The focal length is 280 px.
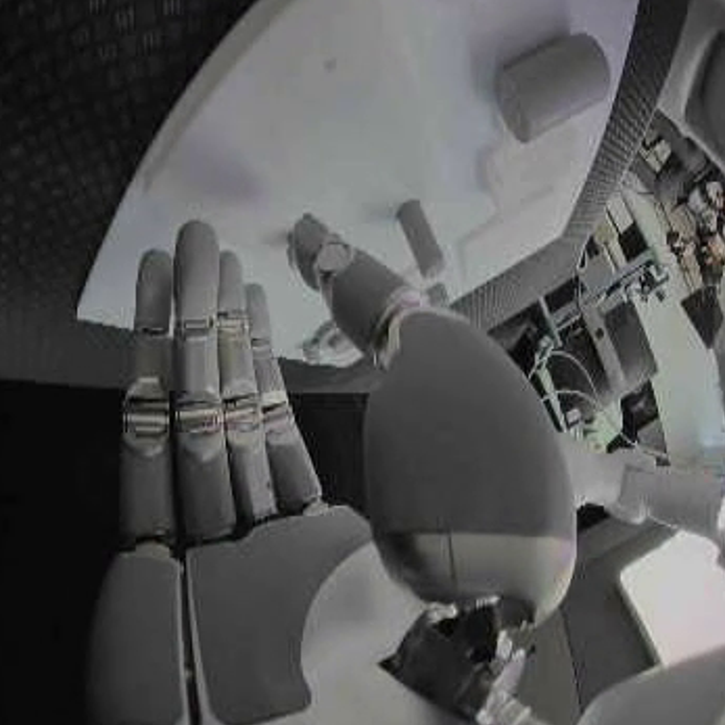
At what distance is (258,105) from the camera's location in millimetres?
82

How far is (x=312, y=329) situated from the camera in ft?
0.933

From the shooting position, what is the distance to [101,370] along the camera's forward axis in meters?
0.188

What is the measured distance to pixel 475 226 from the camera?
0.779 feet

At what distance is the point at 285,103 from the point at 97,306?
15.2cm

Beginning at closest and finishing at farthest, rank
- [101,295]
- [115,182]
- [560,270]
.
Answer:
[115,182] → [101,295] → [560,270]

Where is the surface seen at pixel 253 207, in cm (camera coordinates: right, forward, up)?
(-5.3, 12.3, 6.1)

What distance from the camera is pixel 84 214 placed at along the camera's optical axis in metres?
0.086

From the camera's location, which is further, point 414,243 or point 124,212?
point 414,243

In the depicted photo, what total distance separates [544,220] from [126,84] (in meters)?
0.377

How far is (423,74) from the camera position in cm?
10.1

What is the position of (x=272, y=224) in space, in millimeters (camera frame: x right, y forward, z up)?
(-48, 139, 60)

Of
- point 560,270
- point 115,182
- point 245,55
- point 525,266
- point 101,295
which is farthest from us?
point 560,270

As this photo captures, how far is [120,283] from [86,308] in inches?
1.42

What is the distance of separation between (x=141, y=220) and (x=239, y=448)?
0.316 feet

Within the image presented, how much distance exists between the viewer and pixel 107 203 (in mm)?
90

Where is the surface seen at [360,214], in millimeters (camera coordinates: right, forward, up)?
(0, 163, 73)

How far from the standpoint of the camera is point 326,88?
0.088m

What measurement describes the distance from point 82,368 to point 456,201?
1.114 feet

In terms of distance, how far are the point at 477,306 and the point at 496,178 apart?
0.325 metres

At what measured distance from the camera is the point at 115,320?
0.468 feet

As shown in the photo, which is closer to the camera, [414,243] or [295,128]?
[295,128]

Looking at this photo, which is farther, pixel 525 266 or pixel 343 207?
pixel 525 266
